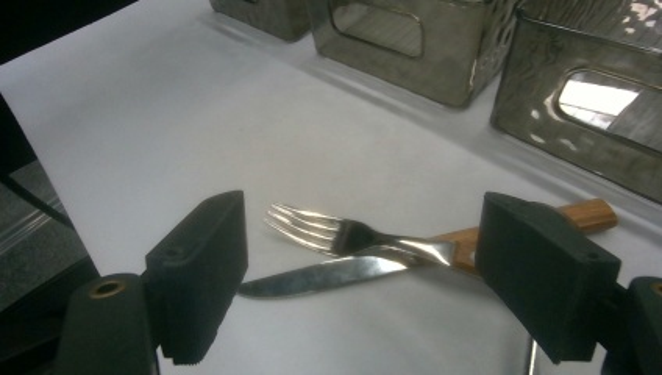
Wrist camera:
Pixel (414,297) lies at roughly 0.17 metres from the camera.
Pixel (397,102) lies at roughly 0.26 metres from the camera.
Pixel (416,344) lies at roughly 0.16 metres from the camera.
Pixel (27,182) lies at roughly 1.26 metres from the camera.
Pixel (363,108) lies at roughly 0.26 metres from the camera.
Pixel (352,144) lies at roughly 0.24 metres from the camera.
